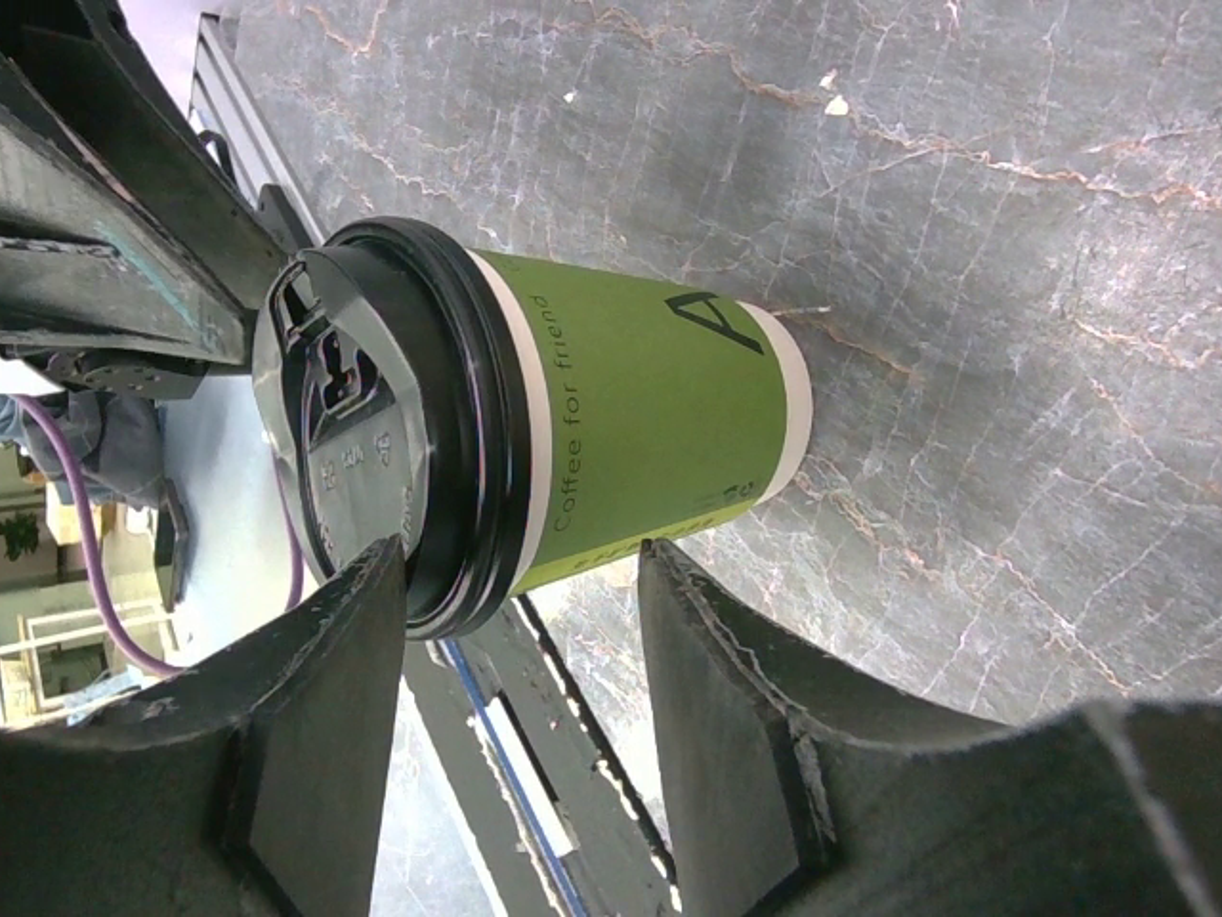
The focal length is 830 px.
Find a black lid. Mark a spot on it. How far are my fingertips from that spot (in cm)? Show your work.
Where the fingertips would meet: pixel (523, 554), depth ≈ 15.0 cm
Black lid: pixel (386, 400), depth ≈ 15.4 cm
Forward = object depth - fingertip depth = 15.4 - 15.0 = 0.4 cm
Right of the fingertips ≈ -2.6 cm
Down from the fingertips ≈ -2.8 cm
Distance = sqrt(forward^2 + right^2 + down^2) = sqrt(0.4^2 + (-2.6)^2 + (-2.8)^2) = 3.8 cm
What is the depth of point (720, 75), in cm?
23.2
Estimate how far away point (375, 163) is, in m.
0.41
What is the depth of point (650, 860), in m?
0.29
